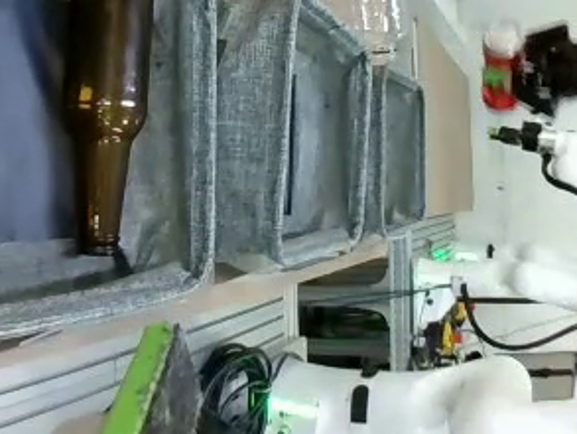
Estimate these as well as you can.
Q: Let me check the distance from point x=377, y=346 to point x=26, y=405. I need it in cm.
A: They're about 160.9 centimeters apart.
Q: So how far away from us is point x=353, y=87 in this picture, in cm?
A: Point x=353, y=87 sits about 80.2 centimeters away.
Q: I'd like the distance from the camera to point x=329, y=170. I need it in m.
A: Point x=329, y=170 sits about 0.815 meters away.
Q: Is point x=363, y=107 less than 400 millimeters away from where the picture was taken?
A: No
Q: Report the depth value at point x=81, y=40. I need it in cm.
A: Somewhere near 42.3 centimeters.
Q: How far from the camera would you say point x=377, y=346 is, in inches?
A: Roughly 83.9 inches.
